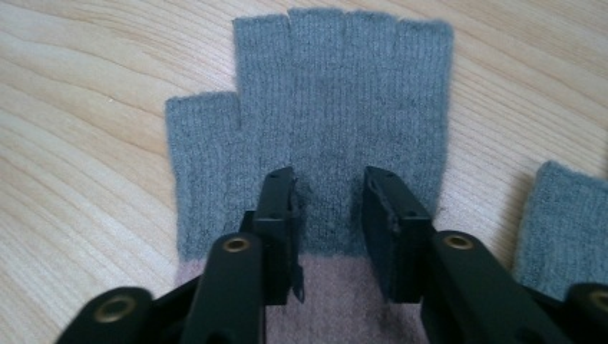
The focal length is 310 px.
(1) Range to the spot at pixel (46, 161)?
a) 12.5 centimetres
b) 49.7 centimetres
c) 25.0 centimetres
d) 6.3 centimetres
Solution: a)
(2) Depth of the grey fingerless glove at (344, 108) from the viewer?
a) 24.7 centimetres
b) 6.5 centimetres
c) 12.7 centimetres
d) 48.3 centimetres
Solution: c)
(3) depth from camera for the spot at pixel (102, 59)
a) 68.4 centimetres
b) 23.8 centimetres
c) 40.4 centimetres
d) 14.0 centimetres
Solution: d)
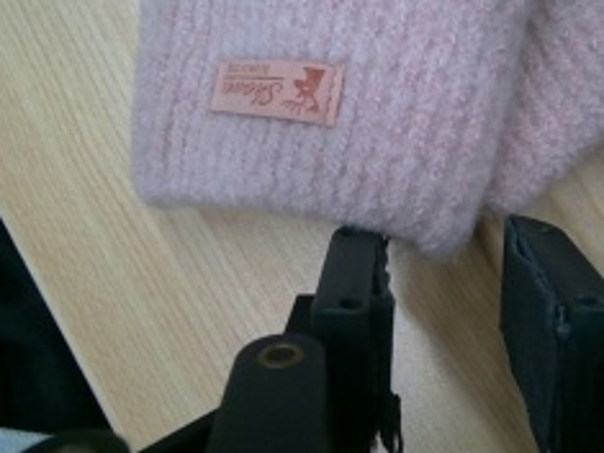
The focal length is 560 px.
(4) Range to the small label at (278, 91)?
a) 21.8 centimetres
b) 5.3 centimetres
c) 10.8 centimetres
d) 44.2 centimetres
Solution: c)
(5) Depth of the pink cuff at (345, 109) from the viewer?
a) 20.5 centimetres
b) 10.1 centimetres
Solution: b)
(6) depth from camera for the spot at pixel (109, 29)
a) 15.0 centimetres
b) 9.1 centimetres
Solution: a)
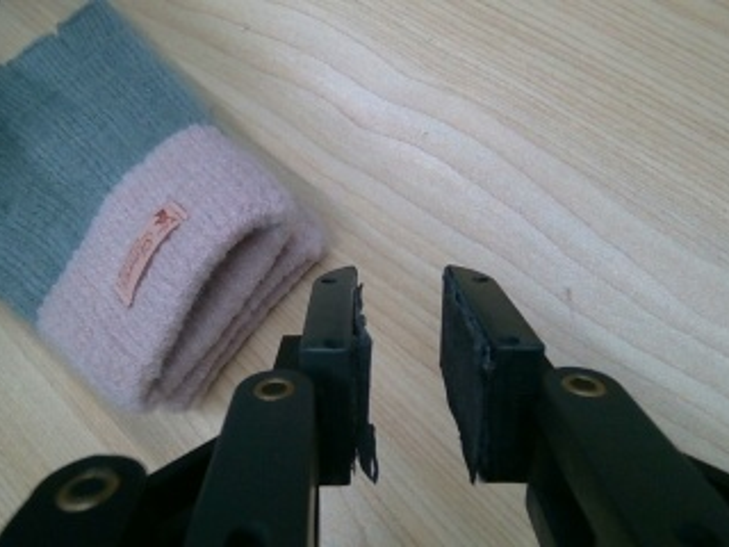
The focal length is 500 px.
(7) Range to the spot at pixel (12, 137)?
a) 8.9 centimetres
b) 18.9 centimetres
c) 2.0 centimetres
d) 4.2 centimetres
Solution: b)
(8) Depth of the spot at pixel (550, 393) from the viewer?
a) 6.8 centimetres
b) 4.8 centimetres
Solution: a)
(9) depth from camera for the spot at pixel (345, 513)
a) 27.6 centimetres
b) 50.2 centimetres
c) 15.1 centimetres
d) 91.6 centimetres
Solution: c)
